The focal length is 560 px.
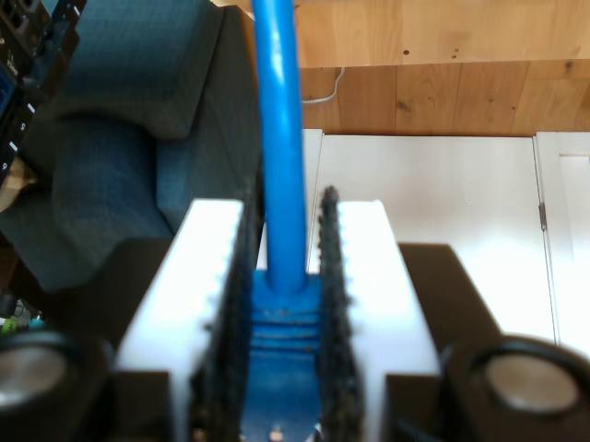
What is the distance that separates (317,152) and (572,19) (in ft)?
4.588

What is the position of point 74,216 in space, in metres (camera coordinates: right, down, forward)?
(-0.431, -0.004, 1.070)

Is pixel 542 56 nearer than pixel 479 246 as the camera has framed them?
Yes

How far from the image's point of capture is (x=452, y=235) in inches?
70.96

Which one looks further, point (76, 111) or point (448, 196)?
point (448, 196)

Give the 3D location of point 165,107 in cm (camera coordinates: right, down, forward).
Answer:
(-27.7, -22.7, 114.5)

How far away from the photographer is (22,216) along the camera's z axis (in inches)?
60.91

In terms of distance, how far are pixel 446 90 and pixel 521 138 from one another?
33.6 centimetres

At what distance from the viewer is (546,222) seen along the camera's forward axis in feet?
5.808

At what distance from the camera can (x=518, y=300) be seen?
5.455ft

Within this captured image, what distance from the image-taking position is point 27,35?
1.661 feet

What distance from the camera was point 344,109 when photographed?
77.61 inches

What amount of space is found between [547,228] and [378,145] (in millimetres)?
626

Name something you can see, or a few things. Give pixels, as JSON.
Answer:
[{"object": "cable", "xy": [339, 82]}]

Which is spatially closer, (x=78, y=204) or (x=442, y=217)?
(x=78, y=204)

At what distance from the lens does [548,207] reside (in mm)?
1795

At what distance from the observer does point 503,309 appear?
1.656 m

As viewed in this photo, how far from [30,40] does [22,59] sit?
0.022 meters
